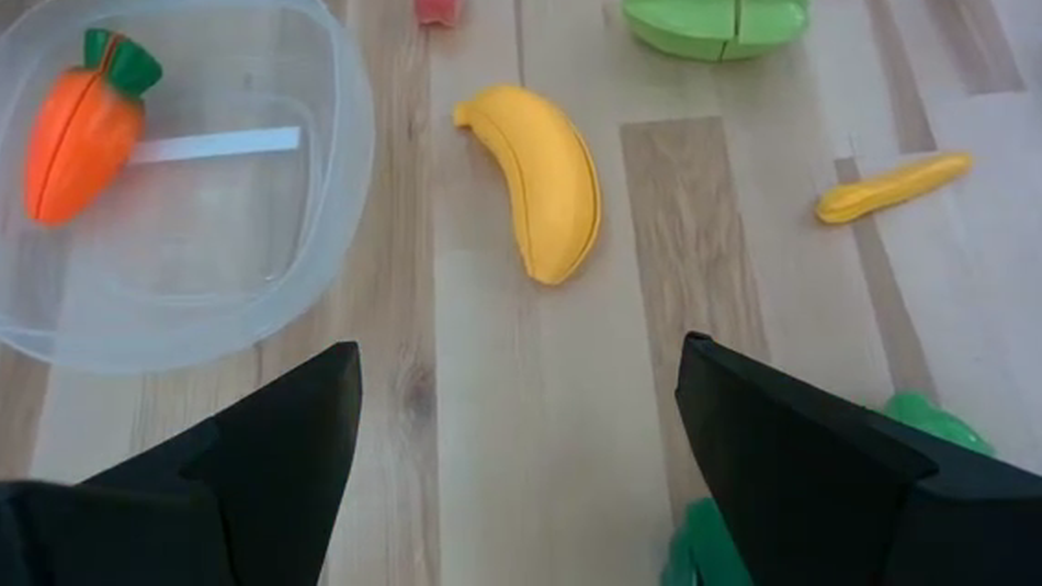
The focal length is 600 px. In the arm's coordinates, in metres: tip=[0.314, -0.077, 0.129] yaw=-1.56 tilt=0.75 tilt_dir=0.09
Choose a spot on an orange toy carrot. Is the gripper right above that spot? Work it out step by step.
Orange toy carrot: pixel (89, 127)
Going straight down, the gripper lands at: (513, 441)
Offset right in the picture ≈ -0.180 m
Offset up in the picture ≈ 0.129 m
Picture right, in the arm's axes = (cos(yaw), sin(yaw)) = (cos(-1.56), sin(-1.56)) = (0.011, -1.000)
Picture up, in the arm's axes = (-sin(yaw), cos(yaw)) = (1.000, 0.011)
Move = offset right · picture right + offset up · picture up = -0.180 · (0.011, -1.000) + 0.129 · (1.000, 0.011) = (0.127, 0.181) m
Target = tip + move = (0.314, -0.077) + (0.127, 0.181) = (0.441, 0.104) m
Distance to move = √(0.127² + 0.181²) = 0.221 m
Lined up (within 0.02 m)? 0.221 ≥ 0.02, so no
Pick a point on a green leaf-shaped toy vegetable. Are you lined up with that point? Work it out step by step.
Green leaf-shaped toy vegetable: pixel (717, 8)
Going straight down, the gripper lands at: (513, 441)
Offset right in the picture ≈ 0.093 m
Offset up in the picture ≈ 0.171 m
Picture right, in the arm's axes = (cos(yaw), sin(yaw)) = (cos(-1.56), sin(-1.56)) = (0.011, -1.000)
Picture up, in the arm's axes = (-sin(yaw), cos(yaw)) = (1.000, 0.011)
Move = offset right · picture right + offset up · picture up = 0.093 · (0.011, -1.000) + 0.171 · (1.000, 0.011) = (0.172, -0.091) m
Target = tip + move = (0.314, -0.077) + (0.172, -0.091) = (0.486, -0.168) m
Distance to move = √(0.172² + (-0.091)²) = 0.195 m
Lined up (within 0.02 m)? 0.195 ≥ 0.02, so no
